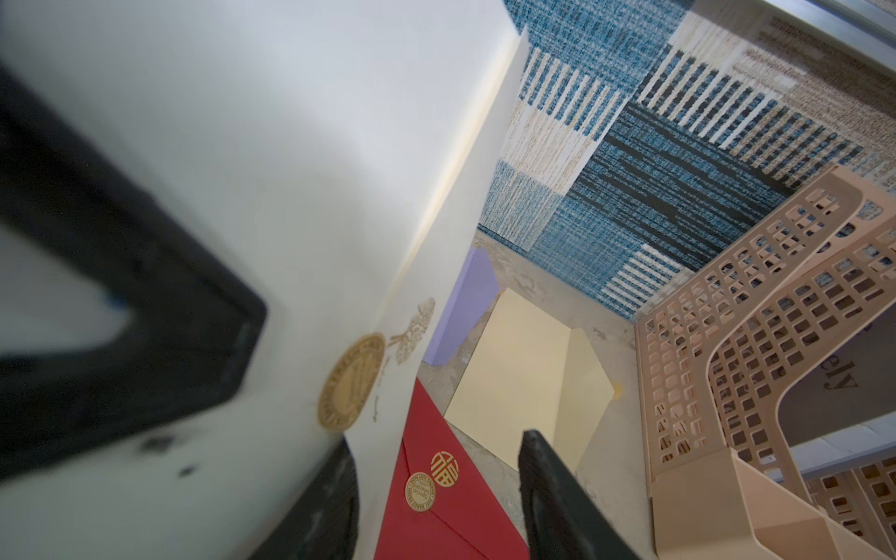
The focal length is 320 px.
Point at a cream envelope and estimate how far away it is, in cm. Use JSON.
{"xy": [533, 381], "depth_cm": 37.2}
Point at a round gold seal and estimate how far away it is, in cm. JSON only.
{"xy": [418, 486], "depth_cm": 25.4}
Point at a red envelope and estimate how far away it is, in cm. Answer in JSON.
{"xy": [465, 528], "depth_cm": 24.7}
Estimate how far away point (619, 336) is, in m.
0.495
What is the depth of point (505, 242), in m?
0.584
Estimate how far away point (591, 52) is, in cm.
40.6
